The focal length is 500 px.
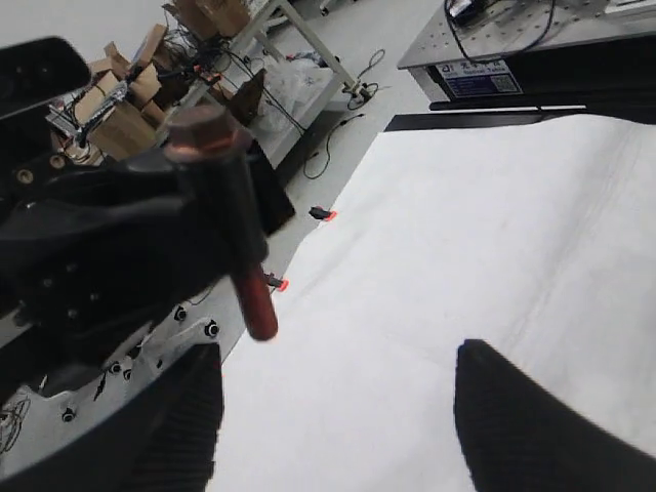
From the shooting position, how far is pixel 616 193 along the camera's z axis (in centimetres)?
44.8

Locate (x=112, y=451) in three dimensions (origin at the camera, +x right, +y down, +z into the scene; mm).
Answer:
(-33, 34, 76)

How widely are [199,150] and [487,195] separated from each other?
47.3 centimetres

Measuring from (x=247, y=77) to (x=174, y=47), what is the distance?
1.198ft

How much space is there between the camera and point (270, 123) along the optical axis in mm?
2364

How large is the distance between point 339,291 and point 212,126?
512 mm

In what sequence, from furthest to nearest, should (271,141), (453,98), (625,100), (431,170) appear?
(271,141) > (453,98) > (431,170) > (625,100)

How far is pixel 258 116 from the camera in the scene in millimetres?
2451

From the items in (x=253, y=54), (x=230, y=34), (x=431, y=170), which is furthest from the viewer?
(x=253, y=54)

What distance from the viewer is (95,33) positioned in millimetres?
3384

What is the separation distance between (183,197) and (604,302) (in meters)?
0.373

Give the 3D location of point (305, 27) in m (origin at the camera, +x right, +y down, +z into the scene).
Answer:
(-0.130, -0.861, 2.209)

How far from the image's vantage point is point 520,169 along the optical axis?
540 mm

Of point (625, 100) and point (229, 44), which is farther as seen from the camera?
point (229, 44)

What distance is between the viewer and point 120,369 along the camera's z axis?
2271mm

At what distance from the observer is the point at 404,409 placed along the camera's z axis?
46.3cm

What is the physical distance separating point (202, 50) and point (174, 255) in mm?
2175

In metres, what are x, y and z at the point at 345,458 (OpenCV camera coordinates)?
(0.009, 0.217, 0.474)

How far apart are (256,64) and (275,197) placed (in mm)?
2619

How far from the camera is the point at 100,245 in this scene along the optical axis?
0.414ft

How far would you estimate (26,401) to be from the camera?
2.912 m

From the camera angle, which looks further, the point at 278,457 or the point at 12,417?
the point at 12,417

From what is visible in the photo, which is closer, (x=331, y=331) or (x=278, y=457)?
(x=278, y=457)
